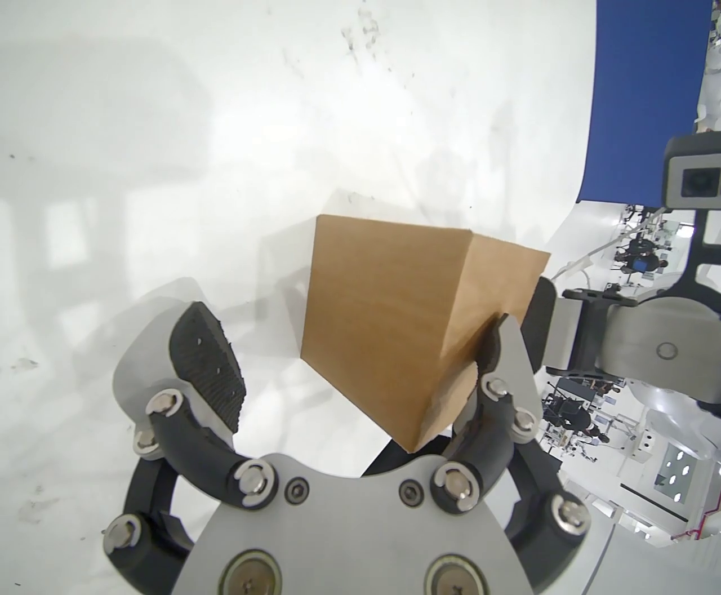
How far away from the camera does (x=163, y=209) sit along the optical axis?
90 millimetres

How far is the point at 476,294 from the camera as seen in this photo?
91mm

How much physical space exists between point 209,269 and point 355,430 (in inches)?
6.42

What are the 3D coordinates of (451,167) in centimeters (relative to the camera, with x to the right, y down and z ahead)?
(7.0, -9.6, 18.5)

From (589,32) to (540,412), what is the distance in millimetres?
460

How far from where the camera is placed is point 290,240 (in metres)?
0.125

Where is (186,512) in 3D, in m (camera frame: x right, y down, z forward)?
(-0.086, 0.108, 0.133)

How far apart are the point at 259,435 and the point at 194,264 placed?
101 mm

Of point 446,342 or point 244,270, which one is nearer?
point 446,342

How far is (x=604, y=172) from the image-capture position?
781 mm

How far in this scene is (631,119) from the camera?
0.646 meters

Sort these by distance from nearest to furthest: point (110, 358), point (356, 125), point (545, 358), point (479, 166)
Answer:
point (110, 358)
point (356, 125)
point (545, 358)
point (479, 166)

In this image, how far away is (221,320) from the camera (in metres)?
0.116

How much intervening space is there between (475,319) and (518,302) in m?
0.043

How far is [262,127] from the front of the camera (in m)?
0.102

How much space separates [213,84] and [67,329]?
0.314ft

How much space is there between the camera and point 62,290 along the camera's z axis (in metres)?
0.079

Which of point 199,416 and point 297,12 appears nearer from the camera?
point 199,416

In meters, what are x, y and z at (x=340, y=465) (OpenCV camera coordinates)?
(-0.009, 0.127, 0.211)

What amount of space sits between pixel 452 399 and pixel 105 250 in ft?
0.451

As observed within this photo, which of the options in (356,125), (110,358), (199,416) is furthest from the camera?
(356,125)

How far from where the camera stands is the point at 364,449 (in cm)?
22.6

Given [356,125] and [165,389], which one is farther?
[356,125]
